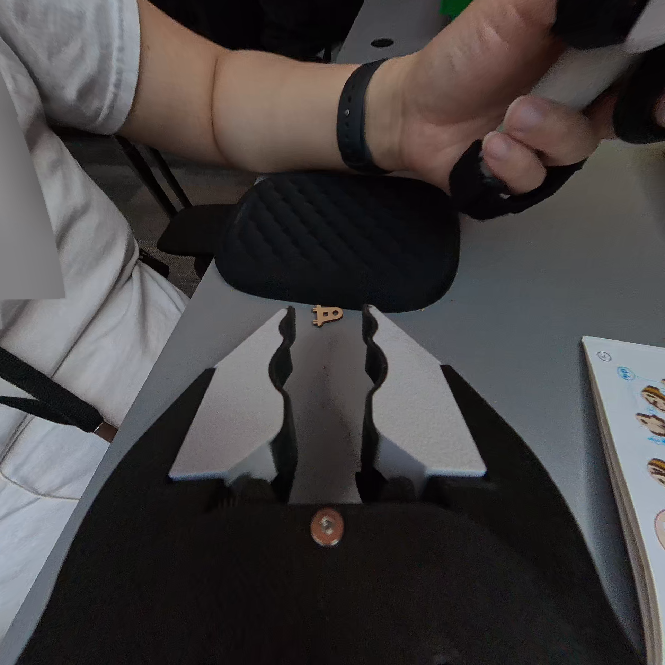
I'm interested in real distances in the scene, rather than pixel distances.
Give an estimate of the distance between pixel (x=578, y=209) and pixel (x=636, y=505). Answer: 20.6 centimeters.
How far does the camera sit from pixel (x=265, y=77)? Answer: 22.6 centimeters.
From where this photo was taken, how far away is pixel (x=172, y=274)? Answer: 121.3 centimeters.
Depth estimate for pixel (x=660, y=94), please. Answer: 10.0 centimeters.
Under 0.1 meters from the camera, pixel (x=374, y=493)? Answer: No.
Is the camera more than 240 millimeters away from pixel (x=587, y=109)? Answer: No.
